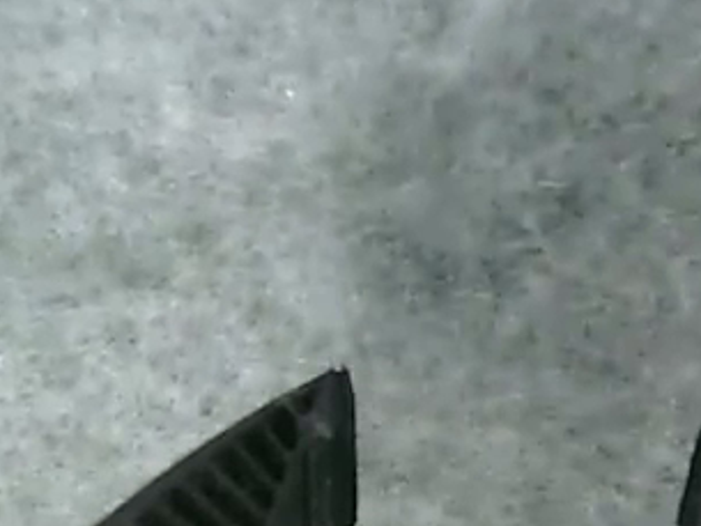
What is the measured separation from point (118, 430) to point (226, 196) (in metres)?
0.04

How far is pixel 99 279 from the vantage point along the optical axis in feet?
0.45

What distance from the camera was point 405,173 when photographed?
5.19 inches

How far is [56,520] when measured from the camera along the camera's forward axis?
0.15m

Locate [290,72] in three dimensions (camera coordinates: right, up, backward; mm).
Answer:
(-7, 24, -130)

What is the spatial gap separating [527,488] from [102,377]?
0.193 feet

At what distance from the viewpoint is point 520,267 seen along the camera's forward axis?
134 mm

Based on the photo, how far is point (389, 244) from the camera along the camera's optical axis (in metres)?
0.13

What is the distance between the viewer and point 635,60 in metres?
0.13

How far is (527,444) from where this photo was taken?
5.47 inches

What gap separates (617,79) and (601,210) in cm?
1.7

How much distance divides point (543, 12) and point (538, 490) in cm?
6.3

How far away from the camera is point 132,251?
0.448ft

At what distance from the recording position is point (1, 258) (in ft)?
0.45

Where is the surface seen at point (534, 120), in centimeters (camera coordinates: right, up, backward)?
(2.3, 1.8, -12.9)

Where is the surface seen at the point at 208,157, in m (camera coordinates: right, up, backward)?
(-0.018, 0.013, -0.133)

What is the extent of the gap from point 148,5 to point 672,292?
0.08 metres

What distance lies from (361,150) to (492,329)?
0.095 ft
